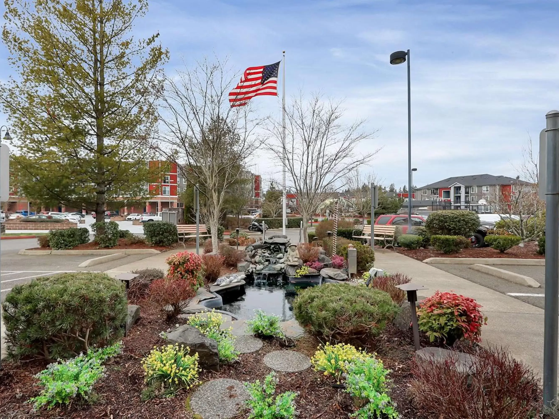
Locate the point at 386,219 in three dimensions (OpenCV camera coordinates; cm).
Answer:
(528, 49, 1568)

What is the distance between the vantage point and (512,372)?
225 cm

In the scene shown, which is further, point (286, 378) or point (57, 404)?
point (286, 378)

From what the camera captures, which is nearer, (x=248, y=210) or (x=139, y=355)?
(x=139, y=355)

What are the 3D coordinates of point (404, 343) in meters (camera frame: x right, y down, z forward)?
(1.39, 1.50, 3.54)

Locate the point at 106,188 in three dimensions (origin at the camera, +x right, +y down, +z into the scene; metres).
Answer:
(-7.75, -0.93, 13.58)

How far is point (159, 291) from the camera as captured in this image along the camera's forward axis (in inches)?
166

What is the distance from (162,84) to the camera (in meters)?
11.5

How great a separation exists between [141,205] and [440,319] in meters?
14.4

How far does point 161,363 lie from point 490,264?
1012 centimetres

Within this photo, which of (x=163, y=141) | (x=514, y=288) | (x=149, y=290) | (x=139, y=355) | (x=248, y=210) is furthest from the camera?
(x=248, y=210)

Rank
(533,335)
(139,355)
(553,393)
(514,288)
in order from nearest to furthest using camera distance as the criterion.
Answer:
(553,393)
(139,355)
(533,335)
(514,288)

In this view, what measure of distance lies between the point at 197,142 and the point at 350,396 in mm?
10071

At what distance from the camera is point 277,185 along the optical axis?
552 inches

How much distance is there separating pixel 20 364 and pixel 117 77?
43.5ft

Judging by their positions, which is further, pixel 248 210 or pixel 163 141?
pixel 248 210

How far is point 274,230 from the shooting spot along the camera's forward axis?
2702 centimetres

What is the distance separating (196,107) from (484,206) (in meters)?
42.9

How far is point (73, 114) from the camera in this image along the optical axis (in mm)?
12235

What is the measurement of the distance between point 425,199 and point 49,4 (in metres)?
80.8

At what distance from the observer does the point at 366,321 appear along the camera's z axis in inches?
127

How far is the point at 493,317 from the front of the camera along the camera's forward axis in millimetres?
4774

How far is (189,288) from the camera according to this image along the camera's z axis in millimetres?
4739
